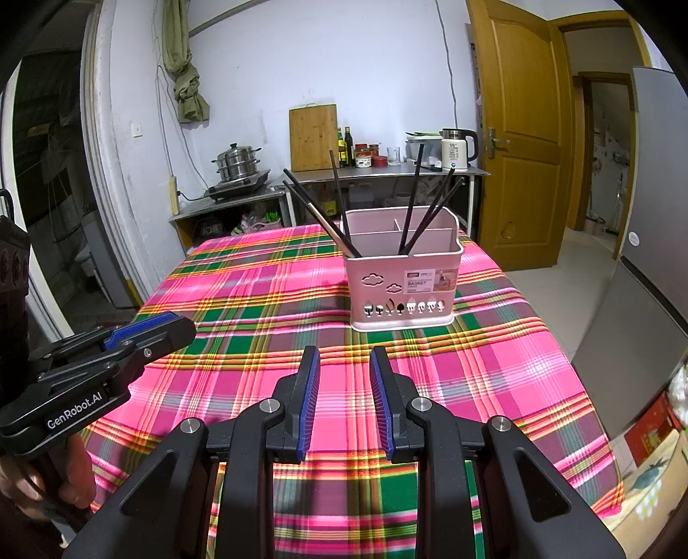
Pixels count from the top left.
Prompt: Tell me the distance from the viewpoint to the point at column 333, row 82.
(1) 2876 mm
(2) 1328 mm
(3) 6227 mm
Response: 2

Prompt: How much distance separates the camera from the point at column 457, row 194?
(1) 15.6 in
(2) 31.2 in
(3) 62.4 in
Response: 3

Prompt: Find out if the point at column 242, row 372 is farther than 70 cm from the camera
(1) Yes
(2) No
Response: 2

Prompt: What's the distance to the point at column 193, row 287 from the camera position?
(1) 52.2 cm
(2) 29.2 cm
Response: 1

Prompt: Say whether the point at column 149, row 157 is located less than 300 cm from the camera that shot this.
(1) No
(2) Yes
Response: 2

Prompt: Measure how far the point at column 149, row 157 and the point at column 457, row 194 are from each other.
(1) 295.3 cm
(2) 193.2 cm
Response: 2

